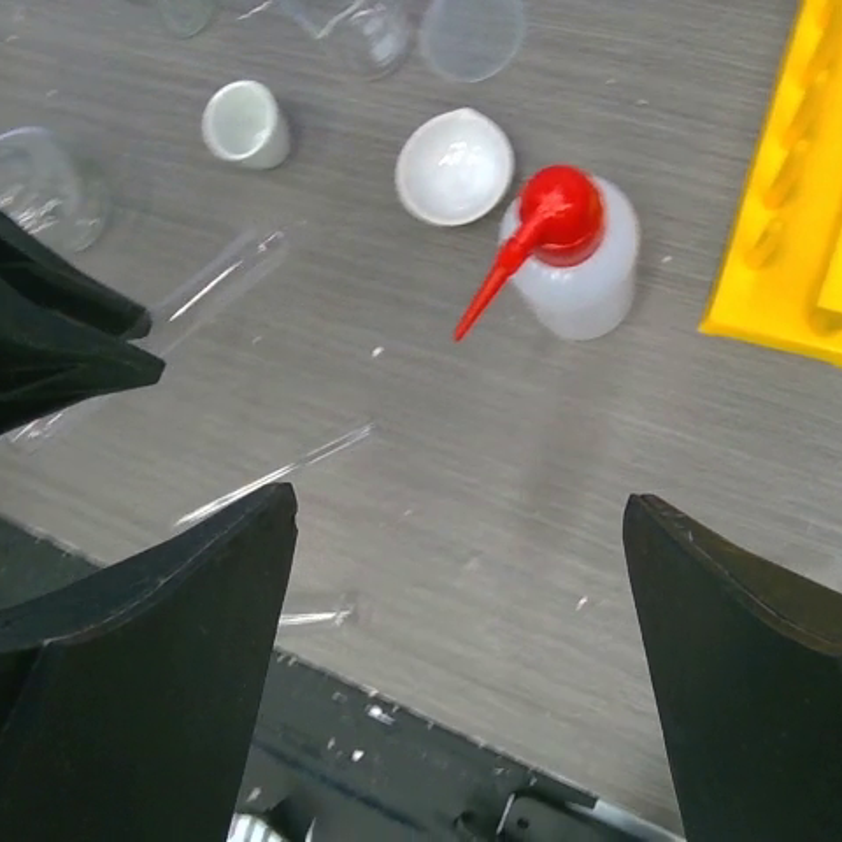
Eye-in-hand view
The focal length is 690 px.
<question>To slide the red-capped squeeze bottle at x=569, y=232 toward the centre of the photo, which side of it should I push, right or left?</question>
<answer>Right.</answer>
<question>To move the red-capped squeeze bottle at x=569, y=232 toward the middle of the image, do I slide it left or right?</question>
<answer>Left.</answer>
